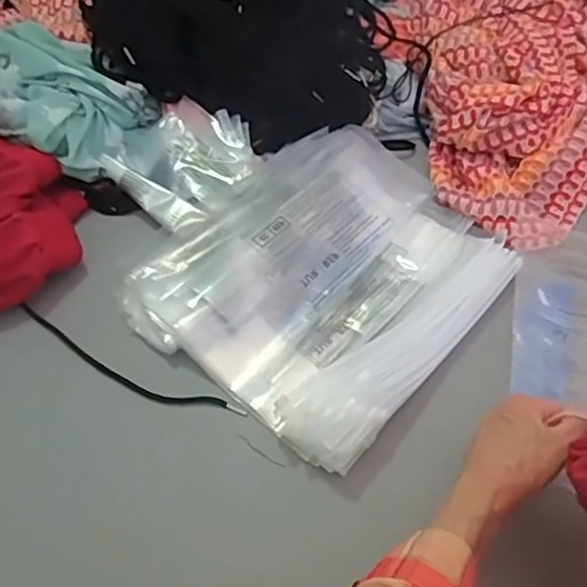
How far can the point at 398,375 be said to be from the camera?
52.7 cm

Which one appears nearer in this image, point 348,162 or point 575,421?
point 575,421

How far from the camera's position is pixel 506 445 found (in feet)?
1.367

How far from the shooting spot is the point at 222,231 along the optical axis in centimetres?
59.2

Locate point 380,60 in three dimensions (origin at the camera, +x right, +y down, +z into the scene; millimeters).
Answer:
(98, -262, 705)

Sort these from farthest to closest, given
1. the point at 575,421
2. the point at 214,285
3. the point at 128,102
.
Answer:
the point at 128,102
the point at 214,285
the point at 575,421

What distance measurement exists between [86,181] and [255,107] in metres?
0.200

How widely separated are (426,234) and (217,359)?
0.822 ft

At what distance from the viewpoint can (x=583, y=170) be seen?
64.3cm

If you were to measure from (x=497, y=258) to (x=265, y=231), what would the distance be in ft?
0.727

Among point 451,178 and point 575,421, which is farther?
point 451,178

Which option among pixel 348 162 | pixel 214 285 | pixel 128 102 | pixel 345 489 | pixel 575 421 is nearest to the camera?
pixel 575 421

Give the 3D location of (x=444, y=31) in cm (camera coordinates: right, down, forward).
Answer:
(17.4, -30.2, 71.8)

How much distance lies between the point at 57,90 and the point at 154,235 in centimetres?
19.9

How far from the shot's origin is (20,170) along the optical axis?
0.616m

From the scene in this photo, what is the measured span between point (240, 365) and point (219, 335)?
3.3 centimetres

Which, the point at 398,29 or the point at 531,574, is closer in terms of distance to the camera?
the point at 531,574

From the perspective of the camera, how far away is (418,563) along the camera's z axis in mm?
356

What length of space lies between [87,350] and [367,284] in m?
0.274

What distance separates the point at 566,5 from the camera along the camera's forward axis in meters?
0.727

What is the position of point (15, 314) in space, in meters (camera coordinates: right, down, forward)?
(-0.271, 0.020, 0.619)

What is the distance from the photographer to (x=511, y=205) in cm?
61.9

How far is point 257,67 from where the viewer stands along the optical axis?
2.252 feet
